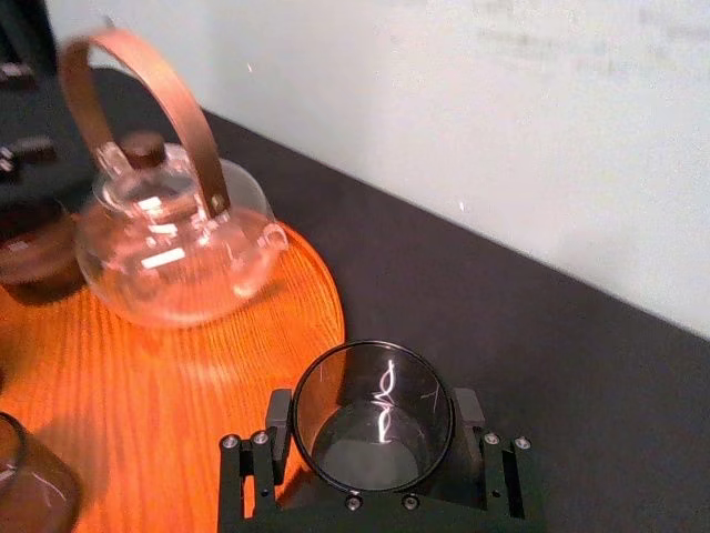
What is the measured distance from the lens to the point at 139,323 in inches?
12.10

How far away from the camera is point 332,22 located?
0.38 m

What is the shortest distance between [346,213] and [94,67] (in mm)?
639

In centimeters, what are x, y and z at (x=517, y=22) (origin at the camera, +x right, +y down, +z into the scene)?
(10.4, -16.2, 28.0)

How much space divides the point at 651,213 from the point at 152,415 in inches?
13.89

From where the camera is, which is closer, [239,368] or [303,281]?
[239,368]

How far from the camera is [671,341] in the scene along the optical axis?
1.002 ft

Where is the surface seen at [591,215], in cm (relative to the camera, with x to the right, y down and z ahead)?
(17.3, -4.2, 32.0)

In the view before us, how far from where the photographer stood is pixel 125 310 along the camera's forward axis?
29.9cm

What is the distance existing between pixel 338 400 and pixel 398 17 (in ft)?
0.95

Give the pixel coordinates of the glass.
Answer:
(372, 416)

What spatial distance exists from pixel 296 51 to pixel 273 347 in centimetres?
29.5

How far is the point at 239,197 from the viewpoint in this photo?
0.30 m

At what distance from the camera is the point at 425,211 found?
1.382 feet

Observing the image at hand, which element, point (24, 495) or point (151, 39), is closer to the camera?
point (24, 495)

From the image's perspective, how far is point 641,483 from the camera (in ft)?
0.78

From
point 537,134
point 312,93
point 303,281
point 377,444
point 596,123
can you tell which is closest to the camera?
point 377,444

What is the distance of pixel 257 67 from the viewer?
480 mm
